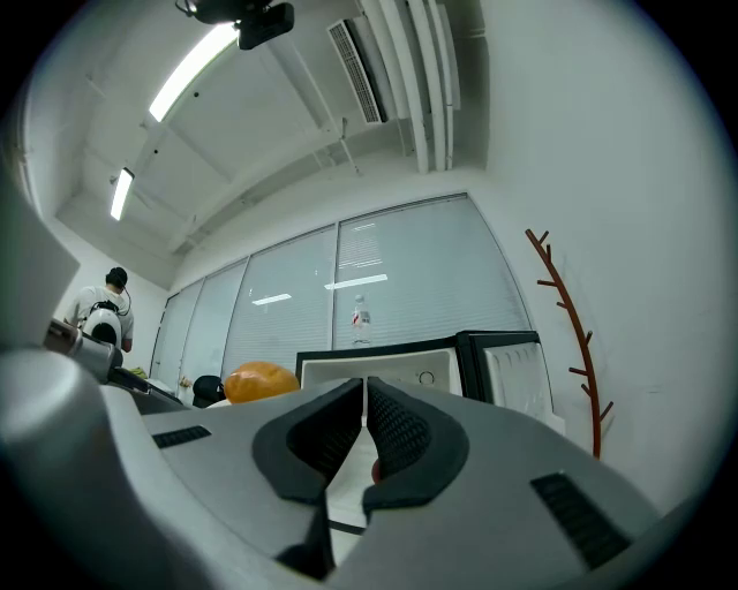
closer one? pixel (321,301) / the bun at (258,383)
Answer:
The bun at (258,383).
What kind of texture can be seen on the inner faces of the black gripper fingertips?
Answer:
They have a fine, bumpy, grid-like texture.
depth check: pixel (235,297) beyond pixel (409,361)?
Answer:
Yep.
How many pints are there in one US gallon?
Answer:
Eight pints
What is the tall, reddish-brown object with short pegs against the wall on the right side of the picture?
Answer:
It looks like a branching coat rack.
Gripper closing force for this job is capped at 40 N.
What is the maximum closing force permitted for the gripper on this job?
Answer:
The closing force is capped at 40 N.
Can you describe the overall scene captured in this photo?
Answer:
A wide fisheye view looks past a grey gripper with black fingertips into a white room with ceiling lights and exposed pipes. Behind the gripper are an open white container with dark edging, a clear bottle and a rounded orange-brown object, with large glass panels along the wall. A person in a white top stands at the far left.
